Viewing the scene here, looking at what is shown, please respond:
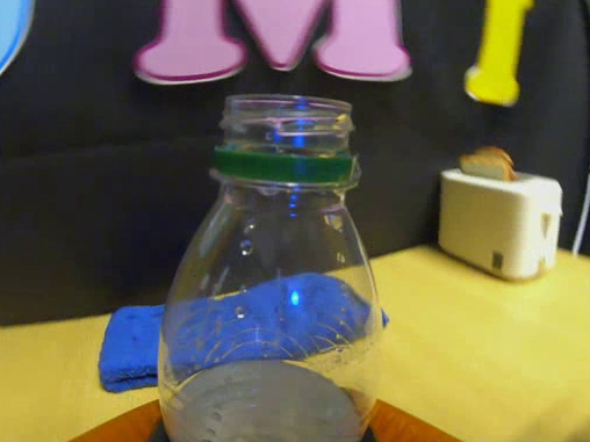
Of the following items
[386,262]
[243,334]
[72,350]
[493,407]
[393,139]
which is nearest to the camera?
[243,334]

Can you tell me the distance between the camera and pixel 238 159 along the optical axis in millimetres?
76

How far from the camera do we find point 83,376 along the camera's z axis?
0.305 metres

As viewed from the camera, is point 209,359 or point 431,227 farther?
point 431,227

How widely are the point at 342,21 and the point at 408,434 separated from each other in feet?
1.418

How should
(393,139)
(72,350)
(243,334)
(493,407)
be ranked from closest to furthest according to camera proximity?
(243,334) < (493,407) < (72,350) < (393,139)

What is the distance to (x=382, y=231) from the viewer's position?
546mm

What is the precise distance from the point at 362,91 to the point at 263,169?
1.313 ft

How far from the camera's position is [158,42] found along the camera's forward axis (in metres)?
0.301

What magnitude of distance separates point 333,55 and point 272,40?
0.253ft

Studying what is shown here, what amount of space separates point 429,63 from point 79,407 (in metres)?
0.620

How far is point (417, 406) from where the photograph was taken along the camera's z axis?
0.893ft

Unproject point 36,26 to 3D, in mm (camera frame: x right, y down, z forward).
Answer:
(-235, -212, 238)

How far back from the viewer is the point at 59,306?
14.69 inches

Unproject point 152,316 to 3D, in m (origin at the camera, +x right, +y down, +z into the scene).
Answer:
(-0.156, 0.120, 0.377)

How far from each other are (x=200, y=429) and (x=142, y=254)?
0.348 m

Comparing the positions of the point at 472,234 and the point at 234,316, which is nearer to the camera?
the point at 234,316

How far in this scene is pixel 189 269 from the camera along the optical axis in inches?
3.28

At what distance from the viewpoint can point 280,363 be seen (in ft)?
0.245

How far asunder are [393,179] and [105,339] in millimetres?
436

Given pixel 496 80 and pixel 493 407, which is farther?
pixel 496 80

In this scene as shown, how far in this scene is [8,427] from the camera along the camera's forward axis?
21.3 centimetres

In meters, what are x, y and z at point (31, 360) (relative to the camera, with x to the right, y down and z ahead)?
(-0.295, 0.182, 0.316)
